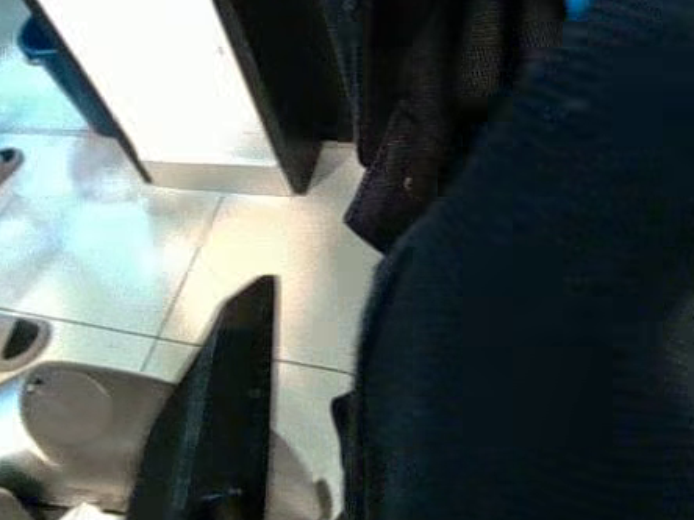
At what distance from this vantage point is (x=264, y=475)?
0.08m

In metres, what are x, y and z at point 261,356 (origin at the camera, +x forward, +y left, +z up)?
(0.088, 0.012, -0.013)

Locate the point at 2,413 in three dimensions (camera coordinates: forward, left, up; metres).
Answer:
(0.329, 0.180, -0.080)

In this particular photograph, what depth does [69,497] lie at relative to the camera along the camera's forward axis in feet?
1.08

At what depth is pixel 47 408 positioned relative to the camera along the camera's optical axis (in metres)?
0.34

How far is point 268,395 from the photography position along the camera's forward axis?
3.39 inches

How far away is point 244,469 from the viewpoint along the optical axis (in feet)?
0.26

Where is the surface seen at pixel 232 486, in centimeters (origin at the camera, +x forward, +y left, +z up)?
(7.6, 1.4, -2.6)

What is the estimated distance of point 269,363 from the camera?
3.46 inches

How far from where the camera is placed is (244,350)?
0.09m

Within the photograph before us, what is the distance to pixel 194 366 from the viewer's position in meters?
0.09

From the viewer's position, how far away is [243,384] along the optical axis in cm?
8.5
